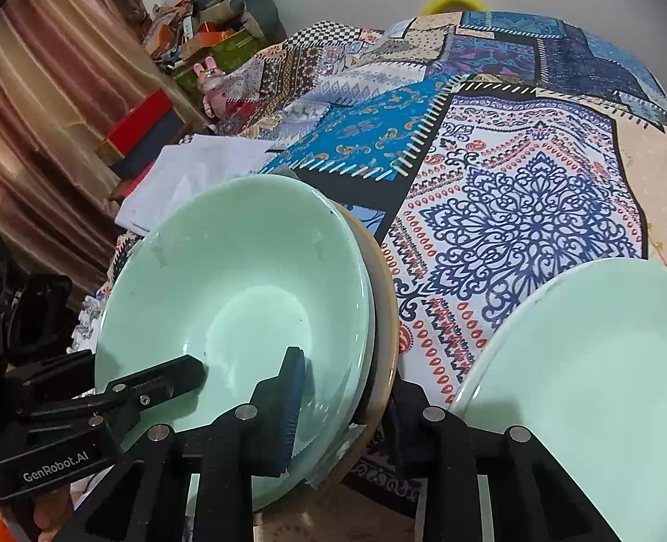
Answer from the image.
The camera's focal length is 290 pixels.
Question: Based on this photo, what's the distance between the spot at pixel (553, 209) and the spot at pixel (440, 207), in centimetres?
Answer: 7.4

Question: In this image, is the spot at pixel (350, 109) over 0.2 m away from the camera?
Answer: yes

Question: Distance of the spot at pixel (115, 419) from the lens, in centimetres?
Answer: 8.2

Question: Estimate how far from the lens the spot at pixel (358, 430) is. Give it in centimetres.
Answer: 7.7

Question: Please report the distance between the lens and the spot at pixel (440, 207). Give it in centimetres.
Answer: 17.4

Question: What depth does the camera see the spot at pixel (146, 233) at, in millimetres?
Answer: 544

